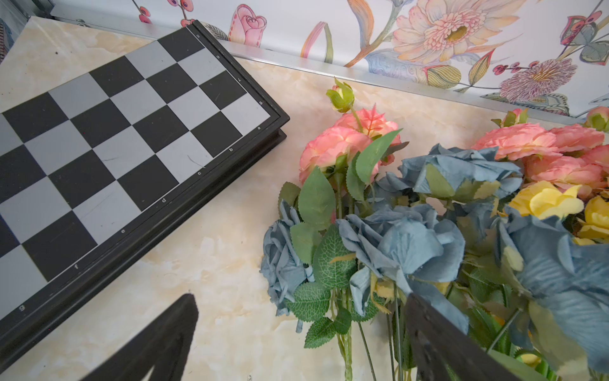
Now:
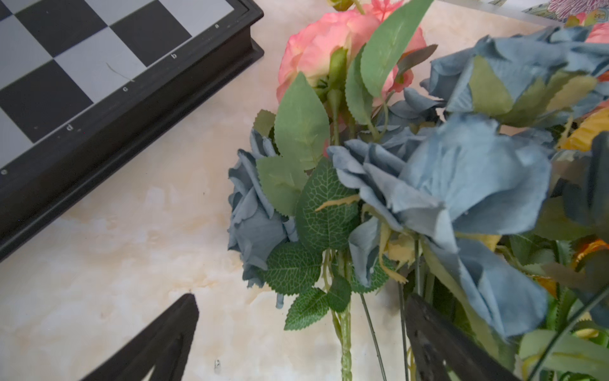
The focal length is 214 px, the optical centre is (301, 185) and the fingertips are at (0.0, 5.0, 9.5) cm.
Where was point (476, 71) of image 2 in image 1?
[429, 172]
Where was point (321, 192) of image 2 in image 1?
[330, 248]
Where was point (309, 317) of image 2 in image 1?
[321, 339]
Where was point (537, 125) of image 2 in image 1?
[475, 202]
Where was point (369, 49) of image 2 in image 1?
[361, 156]
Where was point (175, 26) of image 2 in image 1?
[231, 128]
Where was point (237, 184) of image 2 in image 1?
[276, 242]
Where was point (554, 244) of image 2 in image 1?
[502, 287]
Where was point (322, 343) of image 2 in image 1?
[329, 363]
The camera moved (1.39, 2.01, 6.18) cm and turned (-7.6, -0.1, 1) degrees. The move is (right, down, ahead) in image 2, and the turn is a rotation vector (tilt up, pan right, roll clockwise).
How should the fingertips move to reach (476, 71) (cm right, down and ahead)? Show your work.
Same point in image 1: (429, 172)
Lens distortion: small, but non-square pixels can throw off triangulation
Depth by eye ~ 11.0 cm
Right of the camera ~ 9.0 cm
Down from the camera ~ -5.5 cm
From the fingertips = (right, down, depth) - fingertips = (9.0, -5.5, 11.0) - (0.0, 5.0, 9.5) = (9.0, -10.5, 1.5) cm
Between the fingers? no
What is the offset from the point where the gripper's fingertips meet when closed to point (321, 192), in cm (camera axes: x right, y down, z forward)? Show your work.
Same point in image 1: (330, 248)
Lens distortion: small, but non-square pixels can throw off triangulation
Depth by eye ~ 11.1 cm
Right of the camera = (x - centre x) * depth / focal length = (321 - 301) * 11.1 / 214 = 1.0 cm
Down from the camera = (y - centre y) * depth / focal length = (192 - 185) * 11.1 / 214 = 0.4 cm
From the fingertips = (right, down, depth) - fingertips = (1.0, 0.4, 11.1) - (0.0, 5.0, 9.5) = (1.0, -4.6, 1.6) cm
Between the fingers? no
